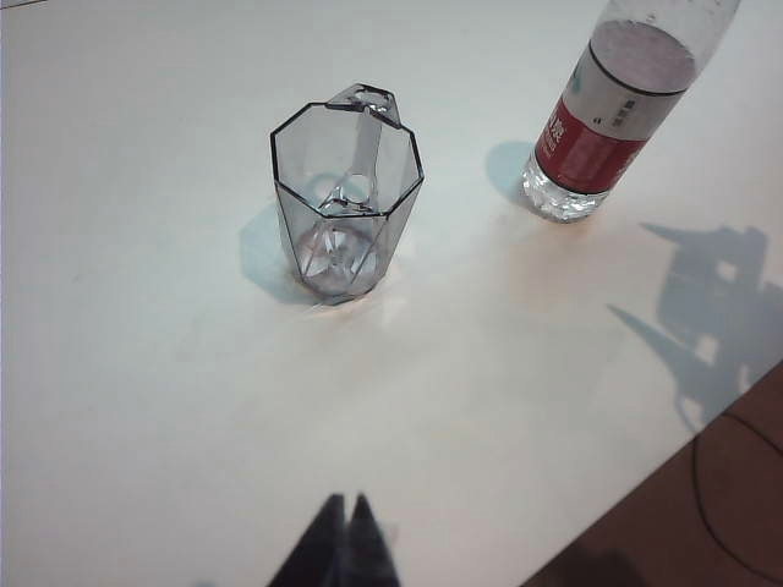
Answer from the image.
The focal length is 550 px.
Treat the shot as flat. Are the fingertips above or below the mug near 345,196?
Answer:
below
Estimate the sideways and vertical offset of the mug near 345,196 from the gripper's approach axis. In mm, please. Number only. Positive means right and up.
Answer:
[-32, -45]
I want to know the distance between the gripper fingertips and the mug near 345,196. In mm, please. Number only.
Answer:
303
